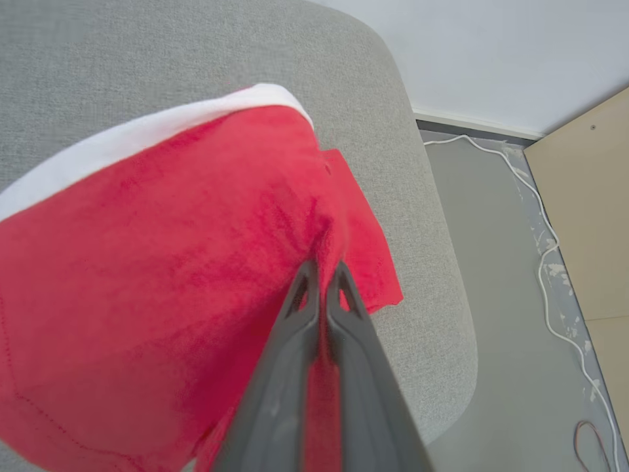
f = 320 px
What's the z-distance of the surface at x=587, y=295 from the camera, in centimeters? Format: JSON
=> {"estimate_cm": 89.6}
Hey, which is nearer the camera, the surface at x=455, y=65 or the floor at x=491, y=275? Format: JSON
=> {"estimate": "surface at x=455, y=65"}
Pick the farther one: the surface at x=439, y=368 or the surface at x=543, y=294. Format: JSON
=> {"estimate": "surface at x=543, y=294"}
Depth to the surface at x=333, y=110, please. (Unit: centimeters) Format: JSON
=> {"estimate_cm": 32.8}
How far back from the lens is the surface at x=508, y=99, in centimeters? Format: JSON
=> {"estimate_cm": 80.6}
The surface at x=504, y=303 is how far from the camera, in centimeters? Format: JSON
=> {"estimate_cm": 79.3}
